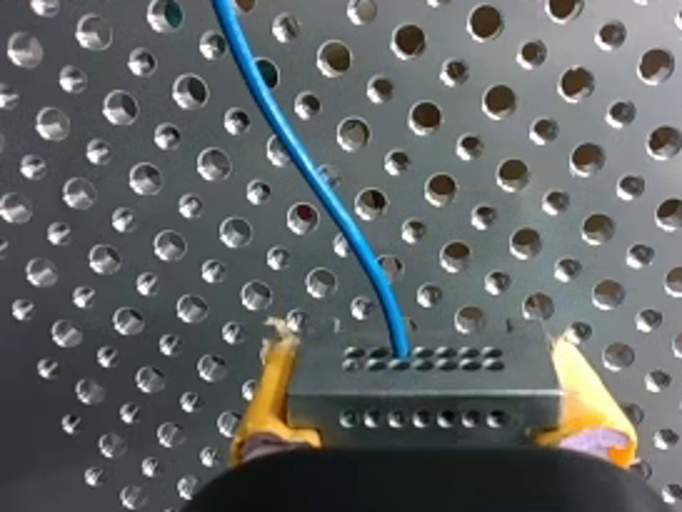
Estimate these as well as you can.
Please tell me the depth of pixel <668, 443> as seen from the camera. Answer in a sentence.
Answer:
It's about 22.5 cm away.
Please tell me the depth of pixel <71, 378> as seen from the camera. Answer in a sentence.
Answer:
It's about 24.3 cm away.
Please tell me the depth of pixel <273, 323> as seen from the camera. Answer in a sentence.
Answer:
It's about 22.5 cm away.
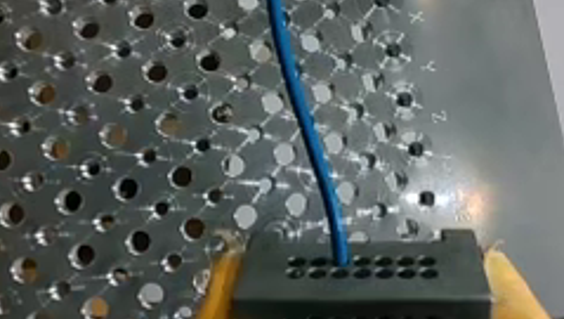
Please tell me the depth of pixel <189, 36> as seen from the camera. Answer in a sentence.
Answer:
It's about 27.1 cm away.
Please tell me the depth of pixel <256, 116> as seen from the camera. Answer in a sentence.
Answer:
It's about 27.1 cm away.
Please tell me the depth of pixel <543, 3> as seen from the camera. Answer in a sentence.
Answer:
It's about 29.3 cm away.
